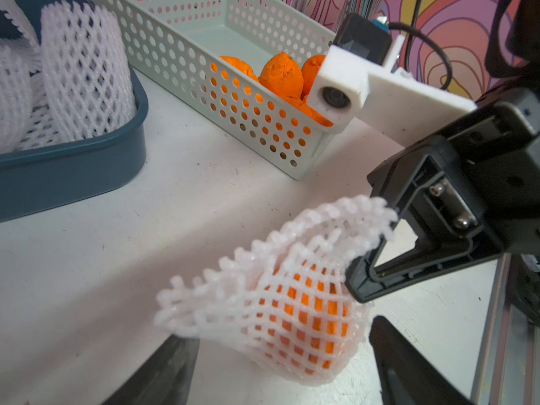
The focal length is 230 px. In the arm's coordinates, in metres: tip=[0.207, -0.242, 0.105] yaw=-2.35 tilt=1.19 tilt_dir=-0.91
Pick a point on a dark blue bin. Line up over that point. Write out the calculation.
Dark blue bin: pixel (21, 183)
Going straight down, the gripper lands at: (277, 336)
Error right in the image ~ -0.159 m
Error up in the image ~ 0.077 m
Image right, in the arm's axes = (cos(yaw), sin(yaw)) = (cos(-2.35), sin(-2.35)) = (-0.703, -0.711)
Image up, in the arm's axes = (-sin(yaw), cos(yaw)) = (0.711, -0.703)
Move = error right * image right + error up * image up = -0.159 * (-0.703, -0.711) + 0.077 * (0.711, -0.703) = (0.167, 0.059) m
Goal = tip + move = (0.207, -0.242) + (0.167, 0.059) = (0.374, -0.183) m
Length of the move = sqrt(0.167**2 + 0.059**2) = 0.177 m
Lined up before moving (within 0.02 m)? 0.177 >= 0.02, so no
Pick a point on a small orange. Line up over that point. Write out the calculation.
Small orange: pixel (282, 78)
Going straight down, the gripper lands at: (277, 336)
Error right in the image ~ 0.005 m
Error up in the image ~ 0.287 m
Image right, in the arm's axes = (cos(yaw), sin(yaw)) = (cos(-2.35), sin(-2.35)) = (-0.703, -0.711)
Image up, in the arm's axes = (-sin(yaw), cos(yaw)) = (0.711, -0.703)
Move = error right * image right + error up * image up = 0.005 * (-0.703, -0.711) + 0.287 * (0.711, -0.703) = (0.201, -0.205) m
Goal = tip + move = (0.207, -0.242) + (0.201, -0.205) = (0.408, -0.447) m
Length of the move = sqrt(0.201**2 + (-0.205)**2) = 0.287 m
Lined up before moving (within 0.02 m)? 0.287 >= 0.02, so no
